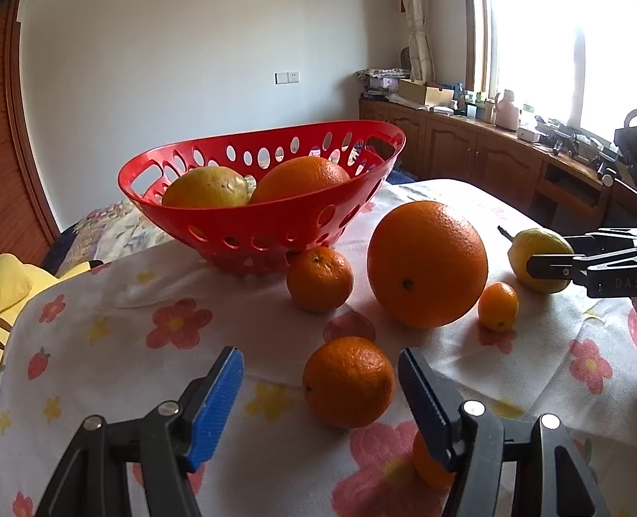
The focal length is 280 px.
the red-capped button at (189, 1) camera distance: not in view
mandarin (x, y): (347, 387)
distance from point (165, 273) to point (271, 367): 5.9 inches
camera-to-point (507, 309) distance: 6.1 inches
